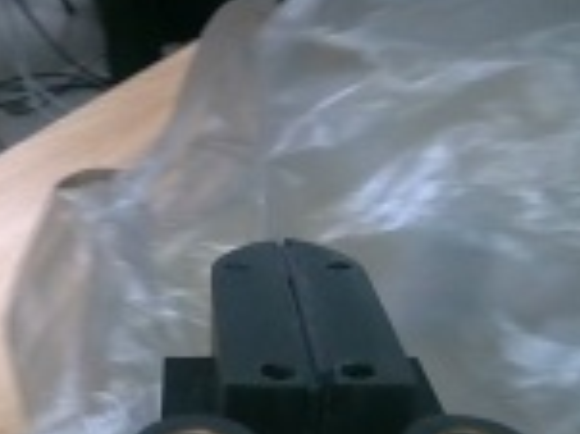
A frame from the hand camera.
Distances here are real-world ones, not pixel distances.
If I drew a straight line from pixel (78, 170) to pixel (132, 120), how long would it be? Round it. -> Estimated: 7 centimetres.
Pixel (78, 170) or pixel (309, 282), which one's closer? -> Pixel (309, 282).
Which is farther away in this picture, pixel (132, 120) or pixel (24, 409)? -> pixel (132, 120)
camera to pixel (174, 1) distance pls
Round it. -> Somewhere near 149 centimetres.
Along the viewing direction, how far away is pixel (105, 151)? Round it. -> 53 centimetres.
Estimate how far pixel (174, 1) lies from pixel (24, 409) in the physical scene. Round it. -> Around 124 centimetres.
